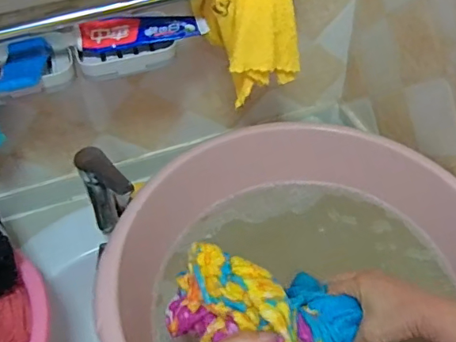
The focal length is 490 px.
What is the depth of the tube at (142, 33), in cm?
63.5
